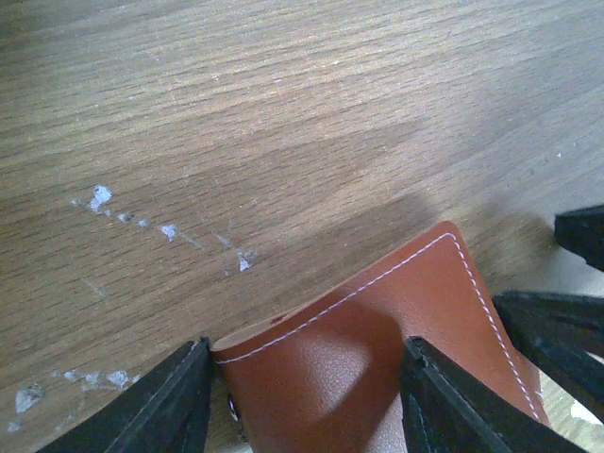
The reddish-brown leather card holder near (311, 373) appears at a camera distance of 8.9 cm.
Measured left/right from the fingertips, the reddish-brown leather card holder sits 0.2 cm to the right.
